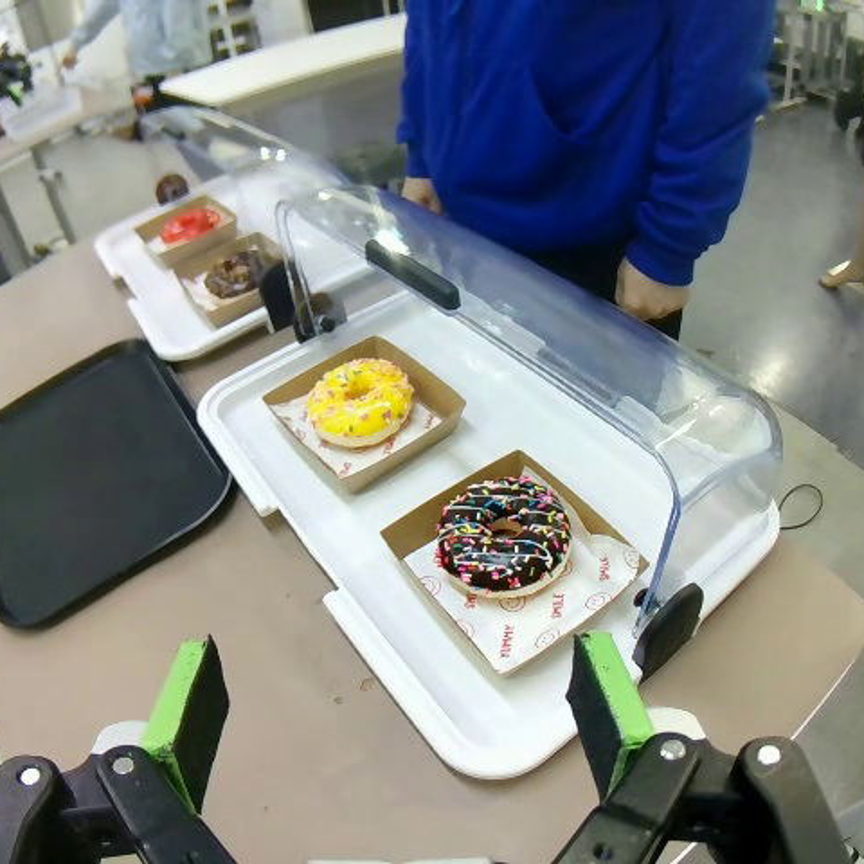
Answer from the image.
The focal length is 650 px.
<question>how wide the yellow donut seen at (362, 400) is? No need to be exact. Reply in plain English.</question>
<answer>Something like 90 millimetres.</answer>
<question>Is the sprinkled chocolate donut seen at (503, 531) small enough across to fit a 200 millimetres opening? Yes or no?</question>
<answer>Yes.</answer>
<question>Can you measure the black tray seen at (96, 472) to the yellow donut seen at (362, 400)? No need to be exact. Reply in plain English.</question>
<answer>I get 282 millimetres.</answer>
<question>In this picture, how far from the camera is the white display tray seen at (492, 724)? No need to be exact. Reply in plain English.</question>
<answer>Roughly 384 millimetres from the viewpoint.</answer>
